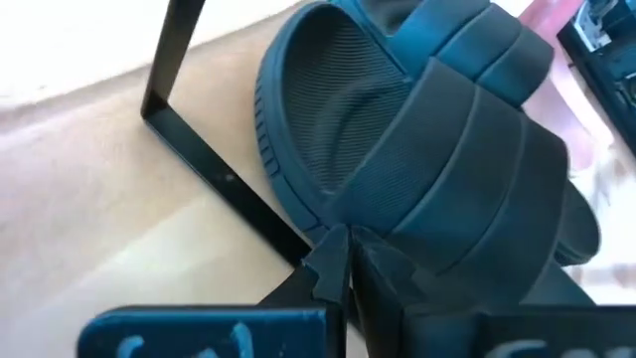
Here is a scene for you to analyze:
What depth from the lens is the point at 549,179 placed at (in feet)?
0.474

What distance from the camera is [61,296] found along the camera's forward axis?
8.7 cm

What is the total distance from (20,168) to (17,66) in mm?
34

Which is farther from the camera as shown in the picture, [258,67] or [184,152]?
[258,67]

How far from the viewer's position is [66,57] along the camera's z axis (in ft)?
0.351

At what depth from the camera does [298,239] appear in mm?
130

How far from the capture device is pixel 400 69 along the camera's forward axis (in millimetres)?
159

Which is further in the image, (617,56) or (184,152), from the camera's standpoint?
(617,56)

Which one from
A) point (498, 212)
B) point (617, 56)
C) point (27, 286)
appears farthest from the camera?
point (617, 56)

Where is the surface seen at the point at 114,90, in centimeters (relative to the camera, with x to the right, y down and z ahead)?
(-7.2, -3.2, 11.2)

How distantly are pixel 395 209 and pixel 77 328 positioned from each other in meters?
0.105

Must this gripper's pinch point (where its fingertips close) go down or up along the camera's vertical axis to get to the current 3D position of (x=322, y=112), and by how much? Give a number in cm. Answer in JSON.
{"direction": "up", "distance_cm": 4.9}

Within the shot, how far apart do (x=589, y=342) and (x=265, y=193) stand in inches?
4.36

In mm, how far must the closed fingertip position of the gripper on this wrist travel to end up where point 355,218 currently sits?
12

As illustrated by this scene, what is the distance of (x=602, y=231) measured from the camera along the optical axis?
0.308 meters

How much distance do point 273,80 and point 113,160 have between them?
6.4 centimetres

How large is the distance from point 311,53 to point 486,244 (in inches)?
4.32

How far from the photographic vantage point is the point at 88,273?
0.091 m

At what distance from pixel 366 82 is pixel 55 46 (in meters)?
0.120

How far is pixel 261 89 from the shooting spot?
131 millimetres

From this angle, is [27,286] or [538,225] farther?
[538,225]

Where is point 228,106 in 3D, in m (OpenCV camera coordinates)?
(-0.039, -0.031, 0.135)

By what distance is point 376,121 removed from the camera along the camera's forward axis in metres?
0.149

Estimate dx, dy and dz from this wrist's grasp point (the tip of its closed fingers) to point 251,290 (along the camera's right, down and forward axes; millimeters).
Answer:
(-35, 20, 5)

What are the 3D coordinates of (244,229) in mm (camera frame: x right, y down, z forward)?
(-29, 18, 122)

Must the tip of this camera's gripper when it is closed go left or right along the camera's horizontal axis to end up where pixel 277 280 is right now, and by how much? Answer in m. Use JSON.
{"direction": "left", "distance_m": 0.026}

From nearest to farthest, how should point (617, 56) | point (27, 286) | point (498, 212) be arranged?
1. point (27, 286)
2. point (498, 212)
3. point (617, 56)
